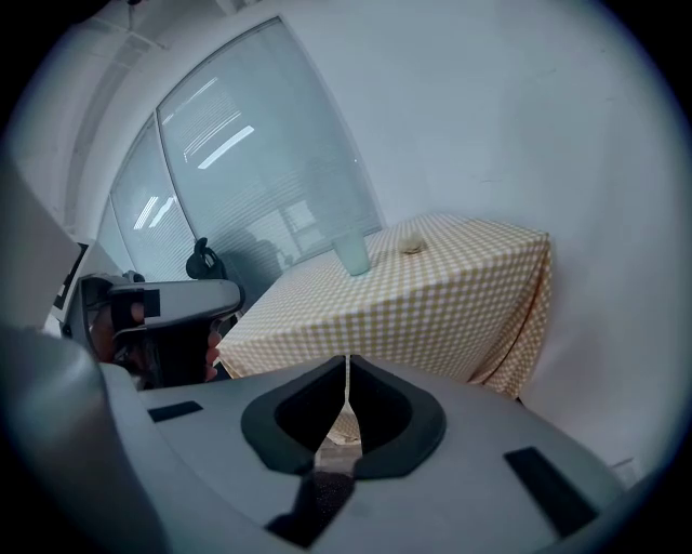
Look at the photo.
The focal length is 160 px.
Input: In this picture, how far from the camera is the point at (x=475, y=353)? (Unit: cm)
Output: It's 34.0 cm away.
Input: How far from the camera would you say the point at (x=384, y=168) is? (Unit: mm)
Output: The point at (x=384, y=168) sits about 683 mm away.
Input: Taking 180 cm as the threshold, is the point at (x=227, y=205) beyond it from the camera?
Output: no
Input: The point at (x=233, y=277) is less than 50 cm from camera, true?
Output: no
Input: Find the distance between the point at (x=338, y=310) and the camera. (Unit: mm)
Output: Maybe 281 mm.
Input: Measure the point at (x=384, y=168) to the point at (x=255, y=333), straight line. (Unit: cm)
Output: I get 82.5 cm.
